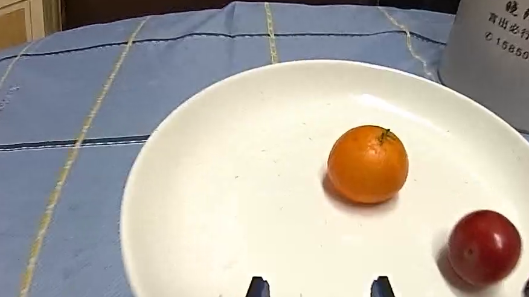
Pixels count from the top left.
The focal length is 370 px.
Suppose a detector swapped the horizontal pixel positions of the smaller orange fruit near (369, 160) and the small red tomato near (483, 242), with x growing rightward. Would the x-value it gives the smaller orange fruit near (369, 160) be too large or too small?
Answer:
Too large.
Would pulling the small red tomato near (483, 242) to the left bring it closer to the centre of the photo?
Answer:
Yes.
